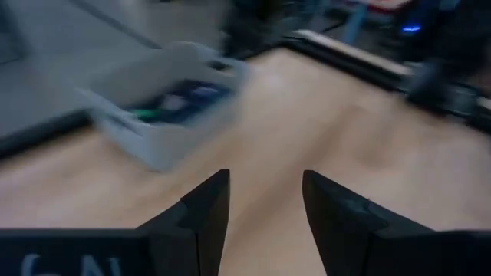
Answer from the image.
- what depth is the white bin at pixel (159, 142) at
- 11.5 inches
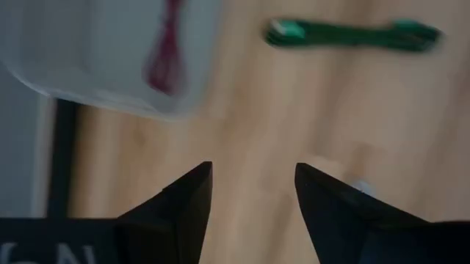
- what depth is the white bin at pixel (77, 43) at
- 9.2 inches
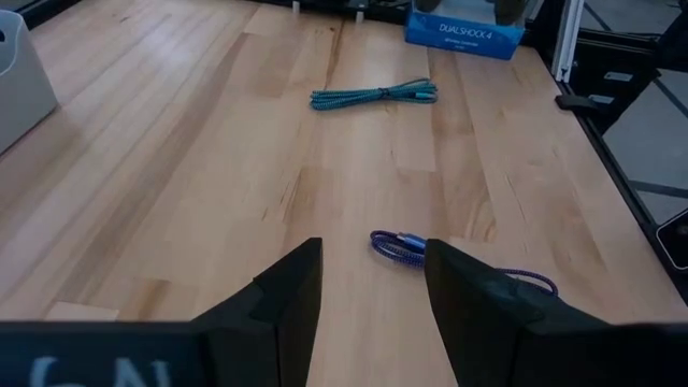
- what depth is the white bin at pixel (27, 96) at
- 12.6 inches
